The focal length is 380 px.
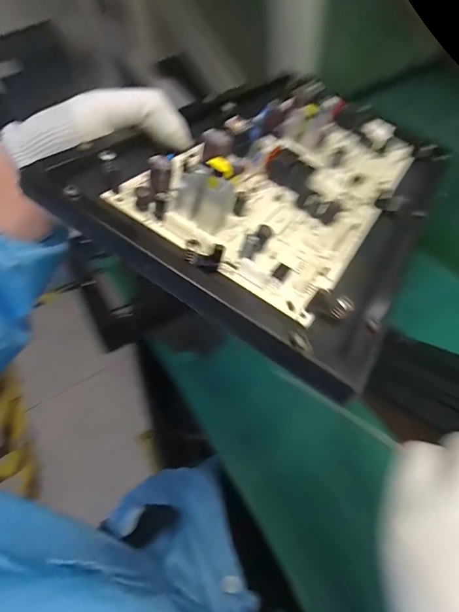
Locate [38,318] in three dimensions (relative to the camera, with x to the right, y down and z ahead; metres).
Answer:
(-0.602, 0.038, 1.185)

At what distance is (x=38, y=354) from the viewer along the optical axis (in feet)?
4.06

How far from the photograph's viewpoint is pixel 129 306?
48.0cm

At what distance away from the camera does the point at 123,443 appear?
3.962 feet

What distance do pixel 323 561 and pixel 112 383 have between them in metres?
1.05

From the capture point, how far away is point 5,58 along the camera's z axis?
5.368ft

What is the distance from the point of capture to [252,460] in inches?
14.02

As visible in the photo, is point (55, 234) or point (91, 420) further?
point (91, 420)

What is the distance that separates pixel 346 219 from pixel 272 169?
2.40 inches

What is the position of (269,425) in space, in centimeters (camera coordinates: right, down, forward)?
(3.8, 11.5, 36.3)

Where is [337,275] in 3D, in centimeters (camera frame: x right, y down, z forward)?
(6.1, -1.7, 21.3)

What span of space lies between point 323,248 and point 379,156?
0.17 meters

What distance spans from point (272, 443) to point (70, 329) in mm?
1038

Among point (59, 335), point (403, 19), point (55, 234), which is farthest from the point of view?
point (59, 335)

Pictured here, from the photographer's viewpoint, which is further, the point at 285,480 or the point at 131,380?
the point at 131,380

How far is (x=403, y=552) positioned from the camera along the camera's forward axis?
155 millimetres

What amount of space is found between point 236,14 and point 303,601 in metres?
1.03

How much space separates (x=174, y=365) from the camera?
431 millimetres

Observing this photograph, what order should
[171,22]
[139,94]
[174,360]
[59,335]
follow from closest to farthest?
[139,94] → [174,360] → [171,22] → [59,335]

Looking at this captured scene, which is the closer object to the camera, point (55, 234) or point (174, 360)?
point (55, 234)

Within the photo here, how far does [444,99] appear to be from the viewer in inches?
25.14

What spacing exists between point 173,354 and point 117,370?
2.918ft

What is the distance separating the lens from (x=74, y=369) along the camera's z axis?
1.26m
